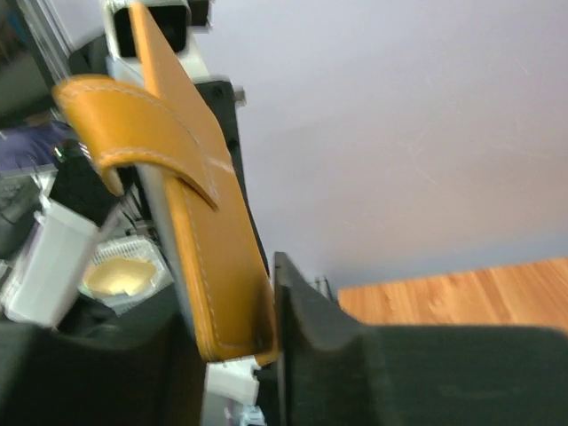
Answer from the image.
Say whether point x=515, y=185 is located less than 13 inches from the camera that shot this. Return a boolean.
False
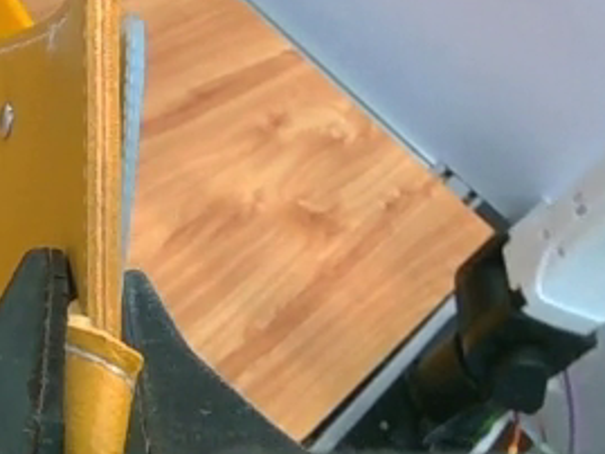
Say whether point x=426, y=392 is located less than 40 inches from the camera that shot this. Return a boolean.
True
